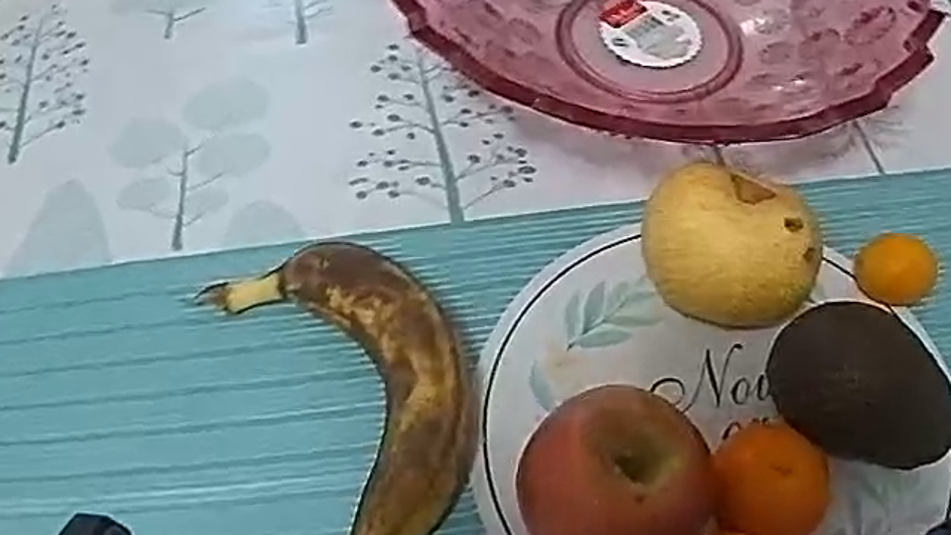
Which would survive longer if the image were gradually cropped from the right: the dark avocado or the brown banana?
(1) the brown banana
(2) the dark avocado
1
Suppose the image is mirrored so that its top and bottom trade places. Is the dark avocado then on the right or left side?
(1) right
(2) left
1
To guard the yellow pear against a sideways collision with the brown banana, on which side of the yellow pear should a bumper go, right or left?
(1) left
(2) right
1
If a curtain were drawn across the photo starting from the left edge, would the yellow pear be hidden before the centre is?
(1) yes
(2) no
2
